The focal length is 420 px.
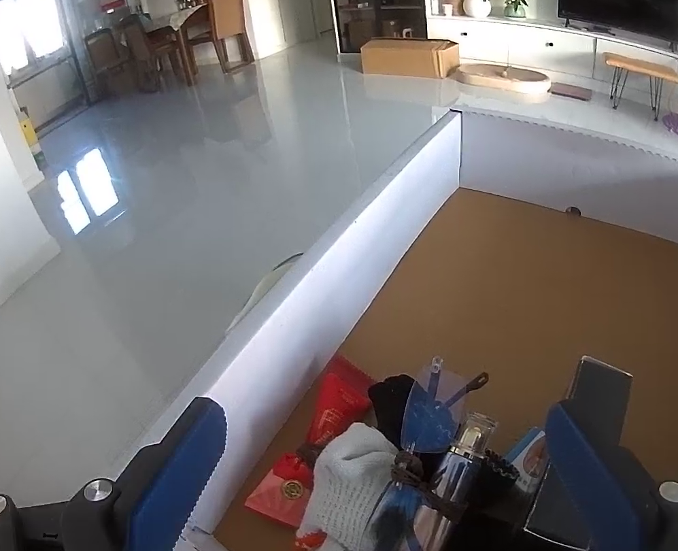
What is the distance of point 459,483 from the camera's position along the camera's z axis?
0.149 m

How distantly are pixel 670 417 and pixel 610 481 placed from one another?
26.5 cm

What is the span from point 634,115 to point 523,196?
231.6 cm

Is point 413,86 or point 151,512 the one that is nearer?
point 151,512

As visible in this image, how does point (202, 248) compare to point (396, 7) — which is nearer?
point (202, 248)

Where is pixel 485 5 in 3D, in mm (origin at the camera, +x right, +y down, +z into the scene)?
(998, -1961, 2446)

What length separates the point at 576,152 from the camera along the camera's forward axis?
39.0cm

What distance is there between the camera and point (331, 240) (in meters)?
0.296

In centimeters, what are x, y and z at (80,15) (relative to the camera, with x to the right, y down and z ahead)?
(-295.1, -287.3, 336.6)

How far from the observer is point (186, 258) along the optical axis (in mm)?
1568

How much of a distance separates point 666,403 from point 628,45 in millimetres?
2816

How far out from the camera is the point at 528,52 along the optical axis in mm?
2418

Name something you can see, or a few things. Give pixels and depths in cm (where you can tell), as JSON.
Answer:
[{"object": "white sock", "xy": [351, 482], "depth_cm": 16.9}, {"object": "white-walled box", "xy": [379, 195], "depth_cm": 34.4}, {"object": "glass bottle", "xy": [471, 440]}, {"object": "box floor", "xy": [563, 278], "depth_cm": 35.8}]

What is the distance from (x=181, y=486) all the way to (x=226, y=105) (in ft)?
10.613

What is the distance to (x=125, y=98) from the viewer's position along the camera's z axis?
3848 mm

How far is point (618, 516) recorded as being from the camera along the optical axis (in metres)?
0.055

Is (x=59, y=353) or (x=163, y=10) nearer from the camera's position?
(x=59, y=353)

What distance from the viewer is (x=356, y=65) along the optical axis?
310.8 centimetres
